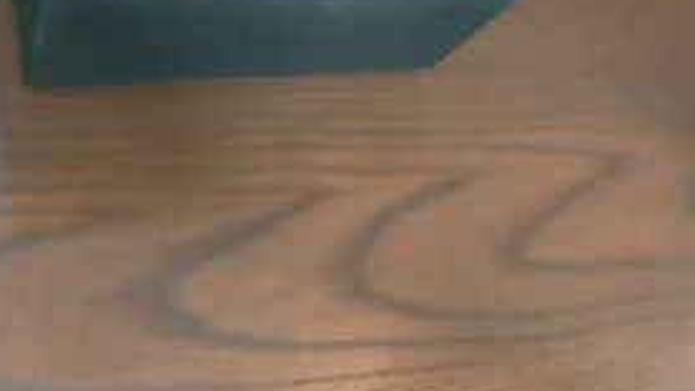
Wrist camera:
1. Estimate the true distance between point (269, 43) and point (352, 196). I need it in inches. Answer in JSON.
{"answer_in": 3.4}
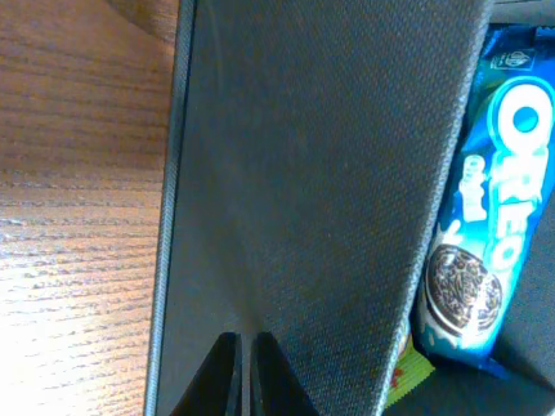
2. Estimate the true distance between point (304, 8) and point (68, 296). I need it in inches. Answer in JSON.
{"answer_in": 3.8}
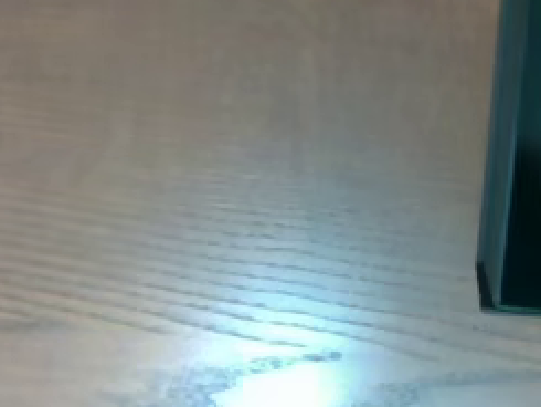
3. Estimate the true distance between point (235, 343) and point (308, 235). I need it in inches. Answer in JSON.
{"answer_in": 2.6}
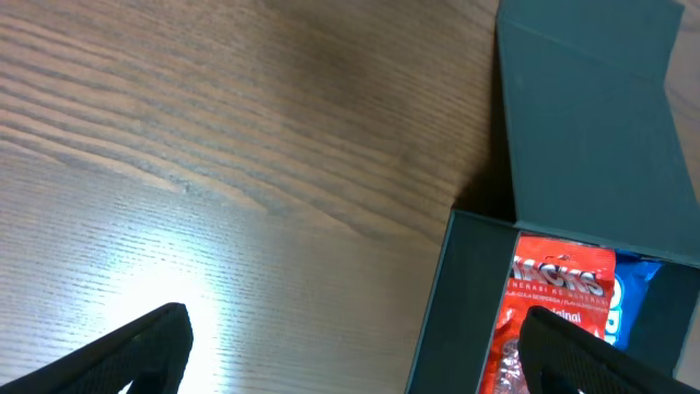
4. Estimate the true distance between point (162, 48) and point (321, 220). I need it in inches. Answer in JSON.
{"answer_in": 6.4}
